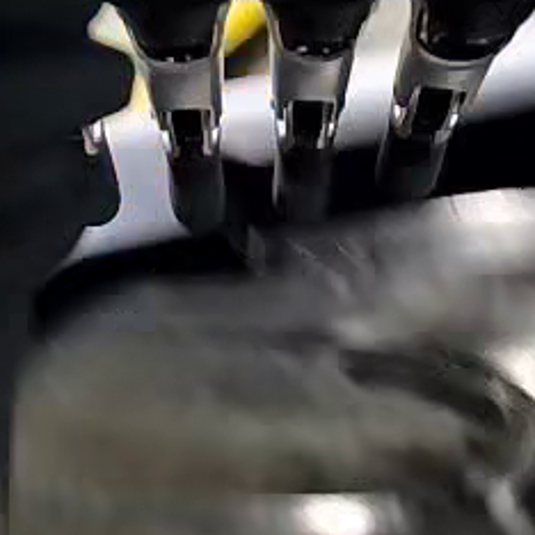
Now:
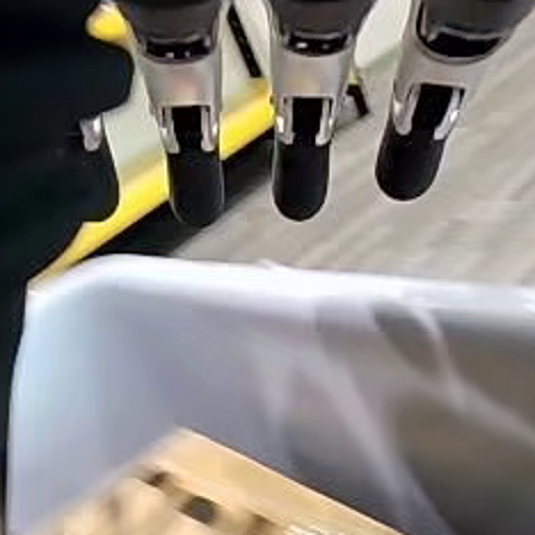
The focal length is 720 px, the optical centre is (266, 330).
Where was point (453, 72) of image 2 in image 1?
on the gripper
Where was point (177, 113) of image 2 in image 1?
on the gripper
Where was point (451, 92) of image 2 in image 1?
on the gripper
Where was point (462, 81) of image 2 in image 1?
on the gripper
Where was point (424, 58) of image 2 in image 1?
on the gripper
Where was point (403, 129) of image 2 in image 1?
on the gripper
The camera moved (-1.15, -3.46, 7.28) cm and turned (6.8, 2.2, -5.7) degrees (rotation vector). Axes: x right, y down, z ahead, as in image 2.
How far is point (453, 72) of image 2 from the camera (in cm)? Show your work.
Same point in image 1: it moves with the camera, so can't triangulate
Depth ≈ 12.8 cm
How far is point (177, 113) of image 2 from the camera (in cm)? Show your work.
Same point in image 1: it moves with the camera, so can't triangulate
Depth ≈ 15.8 cm
